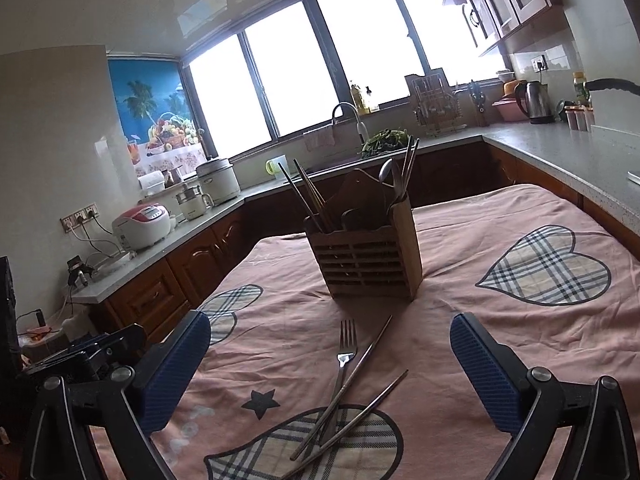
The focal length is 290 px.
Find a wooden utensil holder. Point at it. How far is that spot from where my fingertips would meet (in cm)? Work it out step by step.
Where the fingertips would meet: at (330, 308), depth ≈ 12.9 cm
Wooden utensil holder: at (381, 262), depth ≈ 39.1 cm
Forward = object depth - fingertip depth = 39.1 - 12.9 = 26.2 cm
Right of the fingertips ≈ 7.1 cm
Down from the fingertips ≈ 0.9 cm
Straight-line distance = √(forward² + right² + down²) = √(26.2² + 7.1² + 0.9²) = 27.2 cm
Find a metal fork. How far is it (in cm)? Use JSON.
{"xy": [346, 350], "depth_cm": 33.5}
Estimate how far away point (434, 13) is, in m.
1.621
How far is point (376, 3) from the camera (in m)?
1.713
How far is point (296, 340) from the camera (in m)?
0.383
